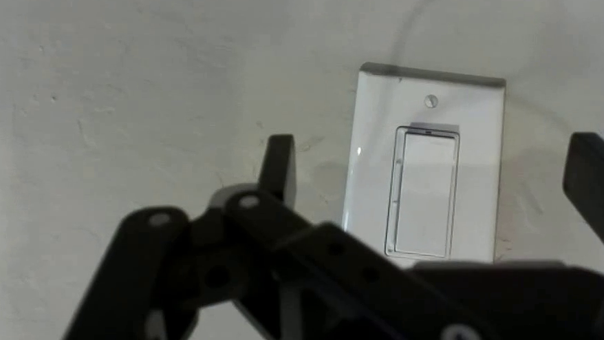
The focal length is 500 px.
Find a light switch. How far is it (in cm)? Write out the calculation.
Pixel: (426, 175)
Edges: (349, 160), (498, 176)
Apparent size = √((498 − 349)² + (176 − 160)²) = 150 px
True size ≈ 7.9 cm
Distance = focal length × true size / apparent size = 500 × 7.9 / 150 = 26.3 cm
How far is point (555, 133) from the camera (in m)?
0.274
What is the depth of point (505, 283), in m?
0.093
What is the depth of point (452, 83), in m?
0.273
